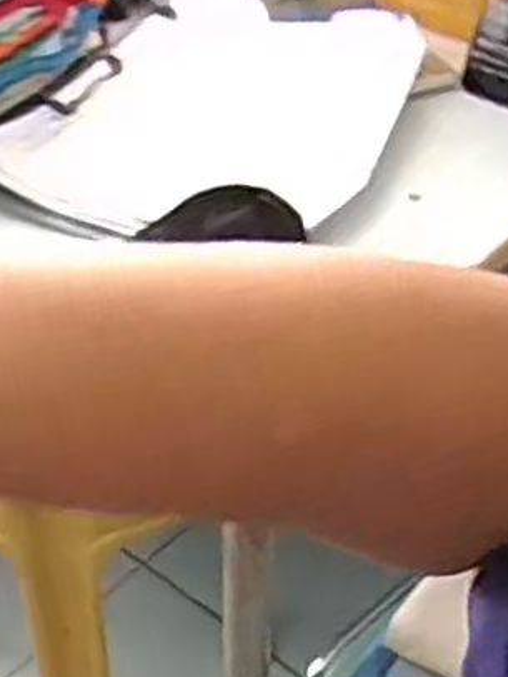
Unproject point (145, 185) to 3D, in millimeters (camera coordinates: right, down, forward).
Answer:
(-73, -103, 747)

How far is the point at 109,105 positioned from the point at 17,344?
0.693 metres

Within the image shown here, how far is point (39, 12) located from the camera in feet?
2.667

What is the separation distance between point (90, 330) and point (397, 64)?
0.703 metres

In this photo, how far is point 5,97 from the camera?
0.815m

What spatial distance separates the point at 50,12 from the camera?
0.819 meters

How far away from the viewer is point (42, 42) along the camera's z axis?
83.0 cm

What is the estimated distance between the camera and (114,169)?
765 millimetres

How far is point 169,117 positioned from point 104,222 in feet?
0.475

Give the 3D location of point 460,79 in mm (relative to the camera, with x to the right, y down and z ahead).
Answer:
(166, -207, 889)

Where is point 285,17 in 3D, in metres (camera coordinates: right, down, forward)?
(0.027, -0.273, 0.952)

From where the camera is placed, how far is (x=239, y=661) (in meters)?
0.741

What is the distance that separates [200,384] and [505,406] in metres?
0.085

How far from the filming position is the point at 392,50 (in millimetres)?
871

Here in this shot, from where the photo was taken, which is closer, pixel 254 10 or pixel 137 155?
pixel 137 155

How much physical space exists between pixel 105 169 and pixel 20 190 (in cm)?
6.3

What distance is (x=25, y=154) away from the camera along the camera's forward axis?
0.786 m

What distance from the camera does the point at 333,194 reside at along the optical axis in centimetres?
71.0

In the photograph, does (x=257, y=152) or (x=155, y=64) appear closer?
(x=257, y=152)

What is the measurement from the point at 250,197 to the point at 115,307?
20.07 inches
